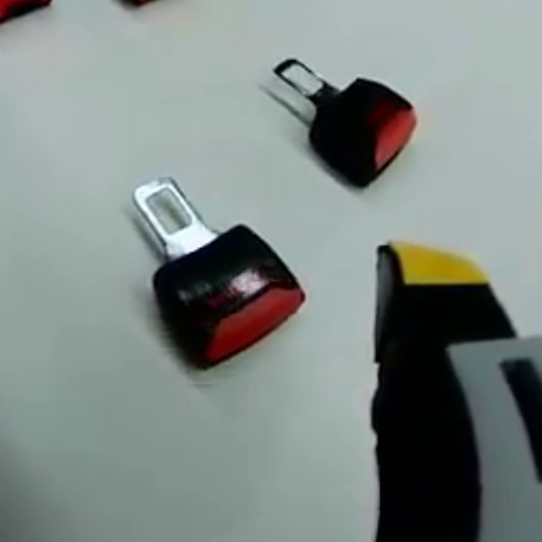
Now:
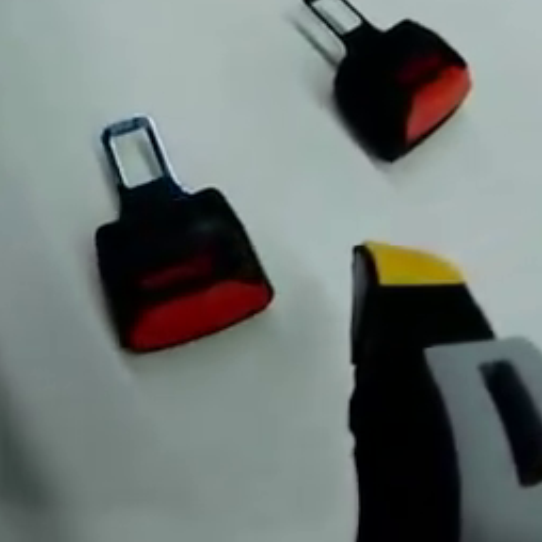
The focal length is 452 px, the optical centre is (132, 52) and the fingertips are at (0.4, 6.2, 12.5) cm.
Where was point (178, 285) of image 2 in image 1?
[230, 305]
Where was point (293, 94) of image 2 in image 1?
[274, 145]
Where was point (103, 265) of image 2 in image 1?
[161, 301]
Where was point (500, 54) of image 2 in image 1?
[442, 100]
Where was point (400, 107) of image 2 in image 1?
[369, 143]
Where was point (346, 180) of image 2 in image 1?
[329, 206]
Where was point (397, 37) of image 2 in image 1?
[355, 91]
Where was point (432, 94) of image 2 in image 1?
[390, 132]
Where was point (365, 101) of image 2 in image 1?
[337, 143]
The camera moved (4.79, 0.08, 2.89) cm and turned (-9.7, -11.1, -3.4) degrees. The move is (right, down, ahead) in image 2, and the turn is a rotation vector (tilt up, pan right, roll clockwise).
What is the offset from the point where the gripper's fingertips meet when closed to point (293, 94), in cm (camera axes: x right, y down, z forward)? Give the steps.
Match in image 1: (274, 145)
Lens distortion: small
Corrected for the turn = (274, 145) rotated by (9.7, 11.1, 3.4) degrees = (369, 83)
Disparity in x = 369 − 293 = 76 px
Pixels from centre = 369 − 132 = 237 px
Depth = (focal length × move right − pixels from centre × move ahead) ÷ disparity = (452 × 4.79 − 237 × 2.89) ÷ 76 = (2165.08 − 684.93) ÷ 76 = 1480.15 ÷ 76 = 19.5 cm
Right of the camera ≈ 7.3 cm
Down from the camera ≈ 1.9 cm
From the fingertips = (right, down, depth) − fingertips = (7.3, 1.9, 19.5) − (0.4, 6.2, 12.5) = (6.9, -4.3, 7.0) cm
Between the fingers? no
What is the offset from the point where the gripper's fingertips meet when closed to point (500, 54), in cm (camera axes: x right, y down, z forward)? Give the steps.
Match in image 1: (442, 100)
Lens distortion: too large to triangulate
Depth by eye ≈ 17.6 cm
Right of the camera ≈ 19.0 cm
Down from the camera ≈ 0.1 cm
From the fingertips = (right, down, depth) − fingertips = (19.0, 0.1, 17.6) − (0.4, 6.2, 12.5) = (18.6, -6.1, 5.1) cm
Between the fingers? no
